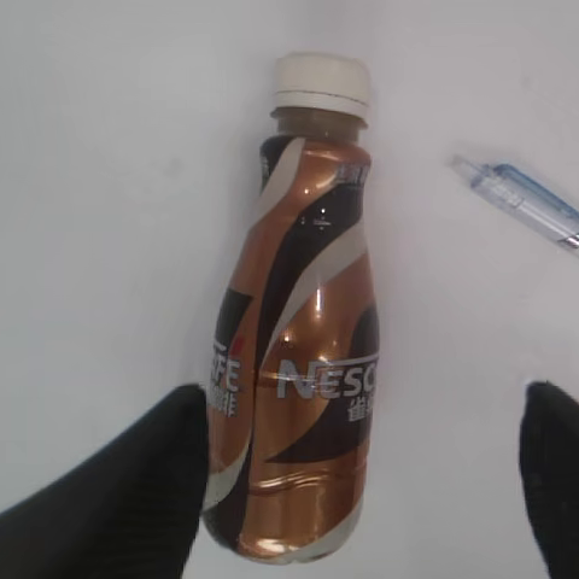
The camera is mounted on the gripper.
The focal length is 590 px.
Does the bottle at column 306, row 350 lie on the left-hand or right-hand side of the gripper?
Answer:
In this image, the bottle at column 306, row 350 sits on the gripper's left.
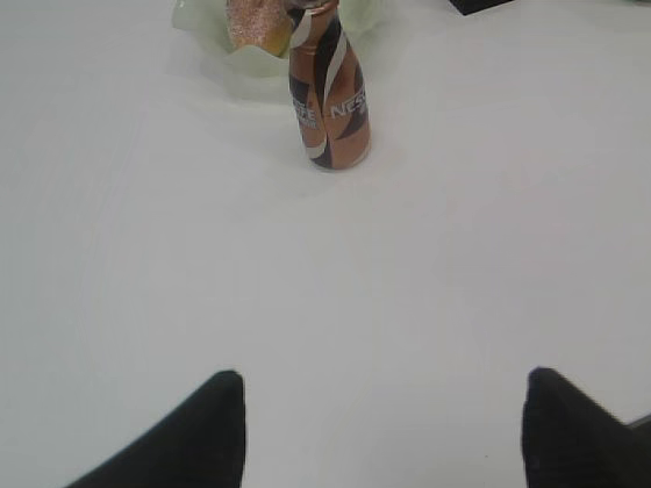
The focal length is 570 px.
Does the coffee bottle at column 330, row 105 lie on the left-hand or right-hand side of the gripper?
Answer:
In this image, the coffee bottle at column 330, row 105 sits on the gripper's left.
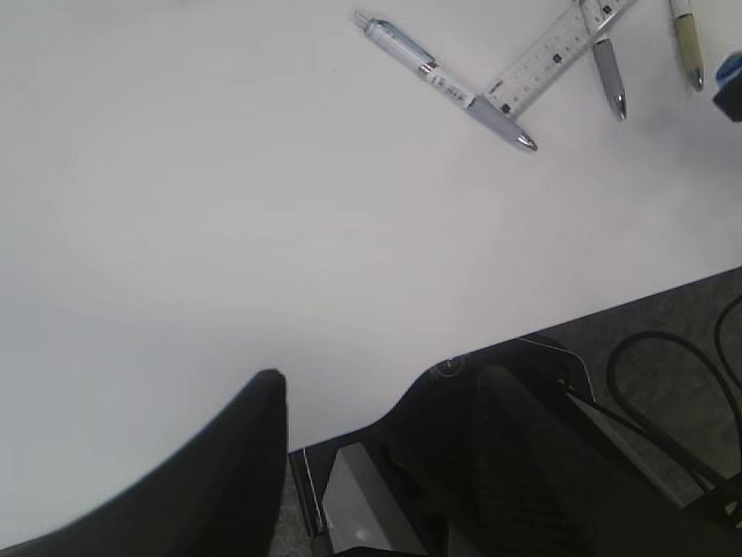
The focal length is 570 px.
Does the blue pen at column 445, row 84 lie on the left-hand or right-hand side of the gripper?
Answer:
In this image, the blue pen at column 445, row 84 sits on the gripper's right.
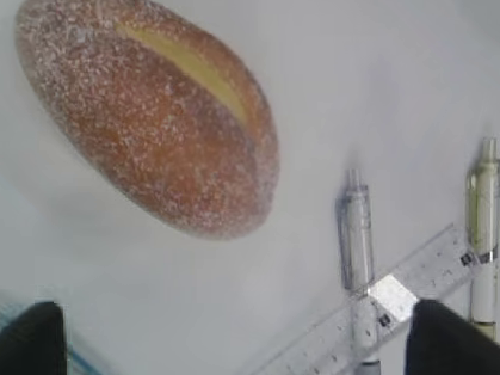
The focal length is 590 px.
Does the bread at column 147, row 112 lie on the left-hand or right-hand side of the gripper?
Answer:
In this image, the bread at column 147, row 112 sits on the gripper's left.
